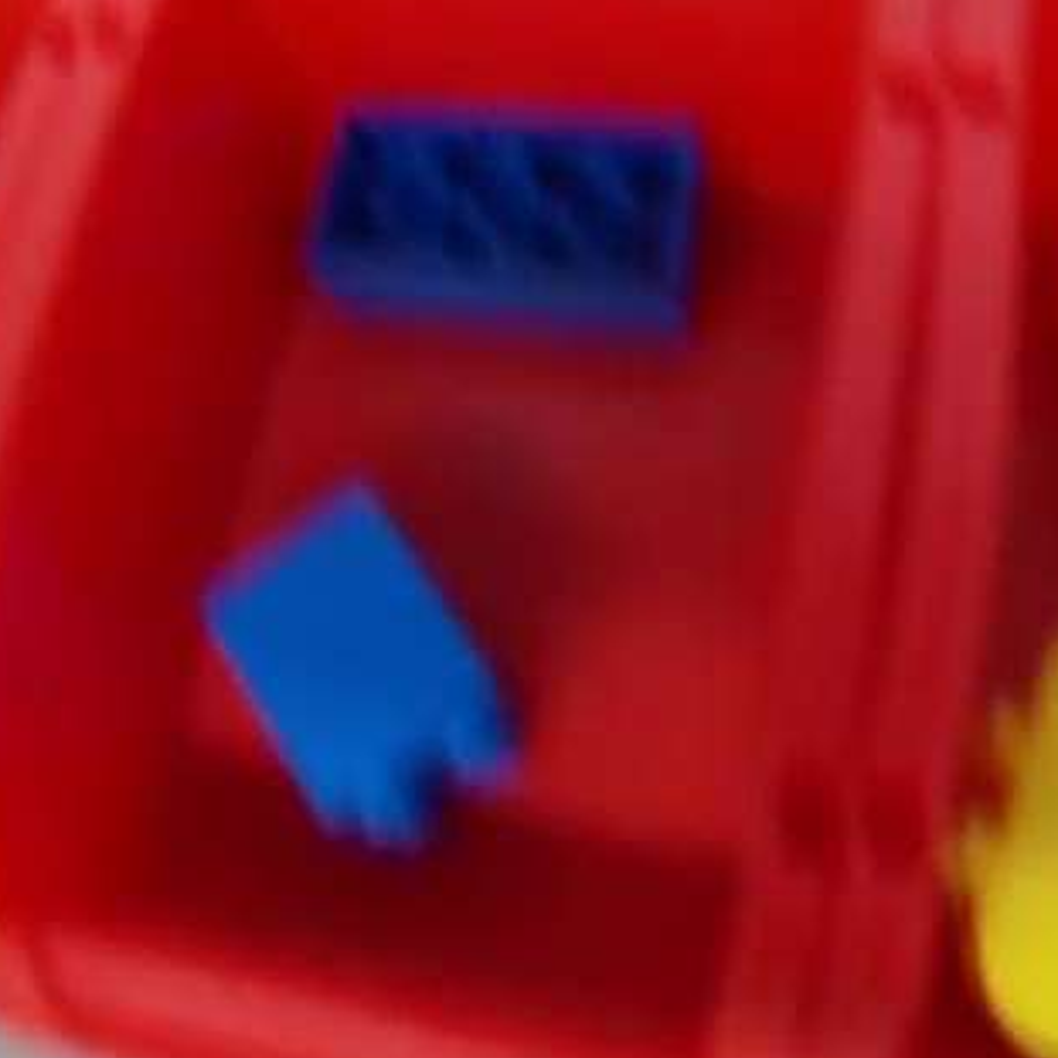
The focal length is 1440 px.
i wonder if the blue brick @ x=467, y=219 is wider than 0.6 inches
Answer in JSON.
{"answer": true}
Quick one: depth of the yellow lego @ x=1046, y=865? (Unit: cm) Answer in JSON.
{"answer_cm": 18.4}
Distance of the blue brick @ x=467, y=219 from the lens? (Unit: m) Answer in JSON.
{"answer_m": 0.233}
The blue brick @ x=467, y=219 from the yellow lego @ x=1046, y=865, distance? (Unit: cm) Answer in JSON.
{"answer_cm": 13.7}
